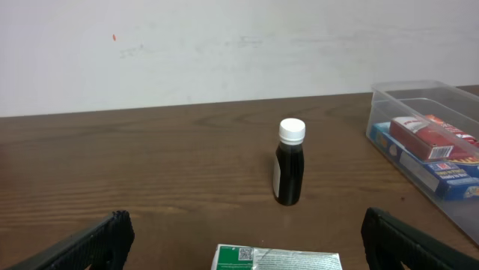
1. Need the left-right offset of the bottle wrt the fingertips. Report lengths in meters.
right: 0.058 m
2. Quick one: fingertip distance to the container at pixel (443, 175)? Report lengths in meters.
0.323 m
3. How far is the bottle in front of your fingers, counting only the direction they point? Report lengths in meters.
0.178 m
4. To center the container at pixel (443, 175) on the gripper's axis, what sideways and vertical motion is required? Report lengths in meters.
right: 0.251 m / down: 0.103 m
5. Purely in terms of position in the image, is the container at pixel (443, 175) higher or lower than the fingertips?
higher
